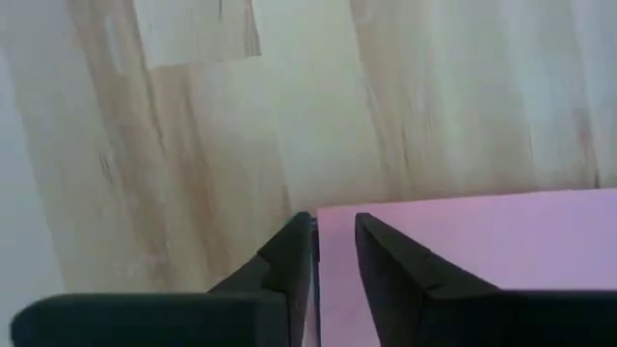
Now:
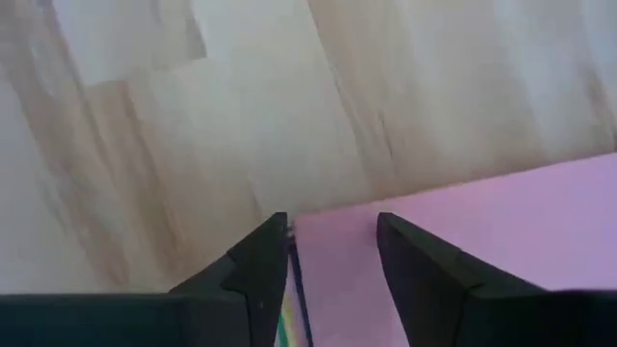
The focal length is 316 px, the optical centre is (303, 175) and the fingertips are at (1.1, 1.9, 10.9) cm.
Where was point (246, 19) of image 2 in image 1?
[297, 26]
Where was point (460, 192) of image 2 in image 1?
[455, 205]
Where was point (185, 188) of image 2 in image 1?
[226, 172]
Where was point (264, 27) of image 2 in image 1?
[312, 34]
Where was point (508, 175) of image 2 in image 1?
[498, 196]
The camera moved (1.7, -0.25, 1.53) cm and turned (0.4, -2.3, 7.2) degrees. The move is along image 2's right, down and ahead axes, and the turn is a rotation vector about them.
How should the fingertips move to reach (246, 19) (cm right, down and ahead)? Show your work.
Match in image 1: (297, 26)
Lens distortion: small
With the camera's turn undone = (297, 26) rotated by (-0.4, 2.3, -7.2) degrees = (291, 30)
Shift in x = 291 - 246 = 45 px
Pixels from centre = 291 - 303 = -12 px
Depth = (focal length * move right - pixels from centre * move ahead) / shift = (316 * 1.7 - (-12) * 1.53) / 45 = (537.2 - (-18.36)) / 45 = 555.56 / 45 = 12.3 cm
Right of the camera = (x - centre x) * depth / focal length = (246 - 303) * 12.3 / 316 = -2.2 cm
Down from the camera = (y - centre y) * depth / focal length = (19 - 175) * 12.3 / 316 = -6.1 cm
Offset = (right, down, depth) - fingertips = (-2.2, -6.1, 12.3) - (1.1, 1.9, 10.9) = (-3.3, -8.0, 1.4) cm
Would the fingertips close on that exact spot? no
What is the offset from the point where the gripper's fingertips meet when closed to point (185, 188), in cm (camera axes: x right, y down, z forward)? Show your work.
Match in image 1: (226, 172)
Lens distortion: small
With the camera's turn undone = (226, 172) rotated by (-0.4, 2.3, -7.2) degrees = (240, 183)
Shift in x = 240 - 185 = 55 px
Pixels from centre = 240 - 303 = -63 px
Depth = (focal length * move right - pixels from centre * move ahead) / shift = (316 * 1.7 - (-63) * 1.53) / 55 = (537.2 - (-96.39)) / 55 = 633.59 / 55 = 11.5 cm
Right of the camera = (x - centre x) * depth / focal length = (185 - 303) * 11.5 / 316 = -4.3 cm
Down from the camera = (y - centre y) * depth / focal length = (188 - 175) * 11.5 / 316 = 0.5 cm
Offset = (right, down, depth) - fingertips = (-4.3, 0.5, 11.5) - (1.1, 1.9, 10.9) = (-5.4, -1.4, 0.6) cm
Would the fingertips close on that exact spot? no
